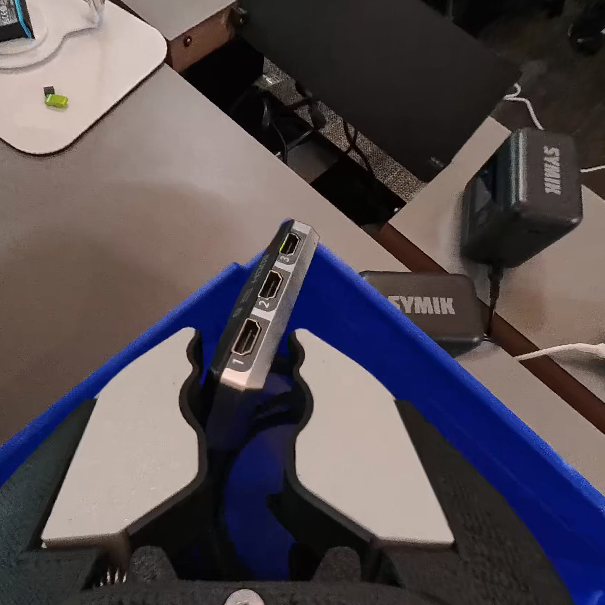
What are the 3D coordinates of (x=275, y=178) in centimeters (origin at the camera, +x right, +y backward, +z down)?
(-2.6, -31.6, -9.7)

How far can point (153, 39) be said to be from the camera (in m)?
0.35

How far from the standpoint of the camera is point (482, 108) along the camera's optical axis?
33.3 centimetres

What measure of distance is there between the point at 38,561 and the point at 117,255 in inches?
9.59

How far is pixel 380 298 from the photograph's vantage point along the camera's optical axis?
170 mm

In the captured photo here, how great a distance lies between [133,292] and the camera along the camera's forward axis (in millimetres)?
251

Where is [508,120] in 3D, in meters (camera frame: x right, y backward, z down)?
(0.695, -1.538, -0.616)

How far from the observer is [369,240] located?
310 mm

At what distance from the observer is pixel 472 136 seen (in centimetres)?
37.6

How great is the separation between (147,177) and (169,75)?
109 millimetres

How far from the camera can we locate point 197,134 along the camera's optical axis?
0.32 m

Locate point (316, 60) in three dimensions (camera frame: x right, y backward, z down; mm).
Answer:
(6, -380, -215)

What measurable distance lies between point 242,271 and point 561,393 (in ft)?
0.88

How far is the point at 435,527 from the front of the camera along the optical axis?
6.4cm

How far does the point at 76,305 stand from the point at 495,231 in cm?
29.4

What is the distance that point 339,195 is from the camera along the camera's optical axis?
0.41 metres

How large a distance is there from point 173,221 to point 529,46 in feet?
6.34
